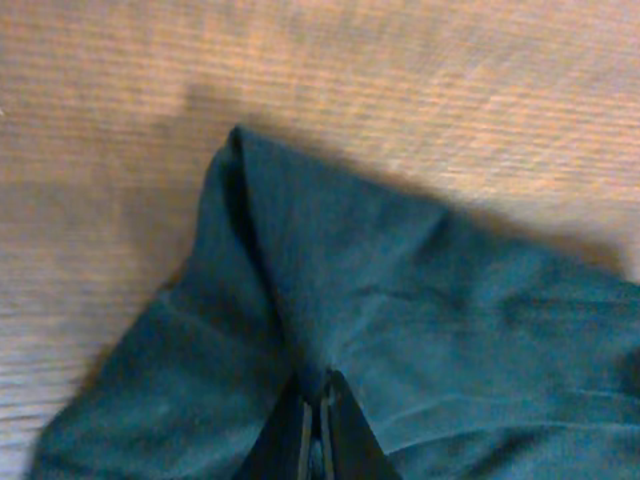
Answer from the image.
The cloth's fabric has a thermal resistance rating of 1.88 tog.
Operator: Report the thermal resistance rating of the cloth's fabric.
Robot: The cloth's fabric is rated at 1.88 tog.
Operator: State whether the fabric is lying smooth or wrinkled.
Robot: Wrinkled, with folds
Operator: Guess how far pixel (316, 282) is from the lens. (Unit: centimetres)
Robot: About 11.2cm
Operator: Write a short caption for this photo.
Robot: A dark teal cloth lies on a wood-grained surface below a gripper's dark fingertips.
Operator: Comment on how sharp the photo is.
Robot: The photo is blurry, with soft edges and little fine detail.
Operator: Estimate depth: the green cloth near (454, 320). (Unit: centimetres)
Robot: About 12.4cm
